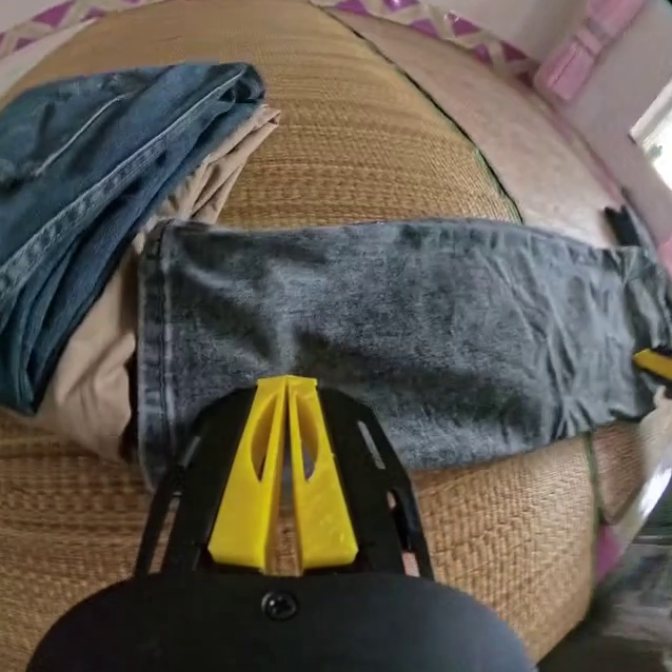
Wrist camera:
The spot at (527, 329) or the gray jeans at (413, 327): which one is farther away from the camera? If something is missing from the image, reply "missing". Answer: Between the spot at (527, 329) and the gray jeans at (413, 327), the greater distance from the camera belongs to the spot at (527, 329).
Compute the depth of the spot at (519, 182) in camera coordinates. Answer: The spot at (519, 182) appears at a camera distance of 76.3 centimetres.
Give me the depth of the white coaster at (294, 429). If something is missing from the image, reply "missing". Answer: missing
Point to the woven mat, then give the depth in centimetres. If something is missing from the image, reply "missing". Answer: (372, 124), 62.9 centimetres
